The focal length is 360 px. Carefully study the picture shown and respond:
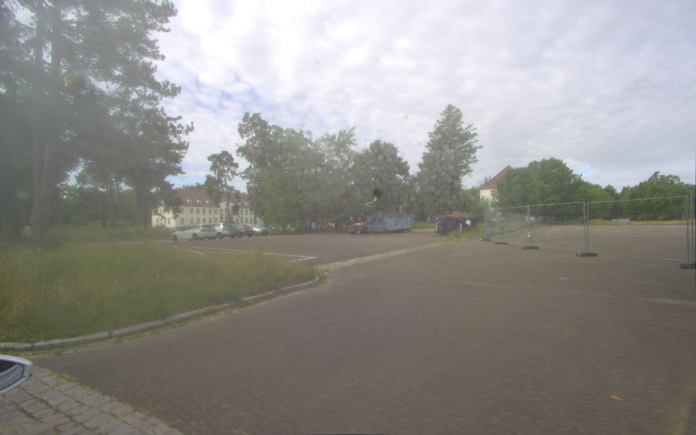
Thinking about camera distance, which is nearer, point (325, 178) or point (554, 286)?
point (554, 286)

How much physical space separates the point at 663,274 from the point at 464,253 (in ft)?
23.7

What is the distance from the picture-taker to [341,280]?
9372mm

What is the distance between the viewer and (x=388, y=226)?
3467 centimetres

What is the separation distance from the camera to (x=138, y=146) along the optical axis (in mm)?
23925

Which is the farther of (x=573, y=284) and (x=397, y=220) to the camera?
(x=397, y=220)

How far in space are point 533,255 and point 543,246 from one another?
4.73 metres

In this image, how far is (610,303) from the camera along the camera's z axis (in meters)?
6.33

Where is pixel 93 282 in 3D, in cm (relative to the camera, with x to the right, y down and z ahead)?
(-477, 105, 666)

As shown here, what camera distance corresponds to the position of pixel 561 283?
835cm

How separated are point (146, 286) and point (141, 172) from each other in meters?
20.0

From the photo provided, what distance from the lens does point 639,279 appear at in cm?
865

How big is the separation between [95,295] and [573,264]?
1282 centimetres

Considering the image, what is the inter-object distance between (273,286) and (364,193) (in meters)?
27.5

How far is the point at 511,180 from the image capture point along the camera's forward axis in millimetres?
71153

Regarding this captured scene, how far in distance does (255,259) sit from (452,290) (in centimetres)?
521

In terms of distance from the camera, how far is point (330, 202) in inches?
1570

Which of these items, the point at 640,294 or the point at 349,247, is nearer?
the point at 640,294

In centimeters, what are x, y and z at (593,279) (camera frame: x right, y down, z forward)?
(601, 131, 873)

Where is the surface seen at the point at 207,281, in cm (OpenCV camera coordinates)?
(-300, 117, 756)

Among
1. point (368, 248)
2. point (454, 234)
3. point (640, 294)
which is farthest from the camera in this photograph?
point (454, 234)

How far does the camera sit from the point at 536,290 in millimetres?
7570

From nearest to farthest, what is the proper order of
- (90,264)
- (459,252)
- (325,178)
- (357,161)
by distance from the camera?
(90,264)
(459,252)
(357,161)
(325,178)
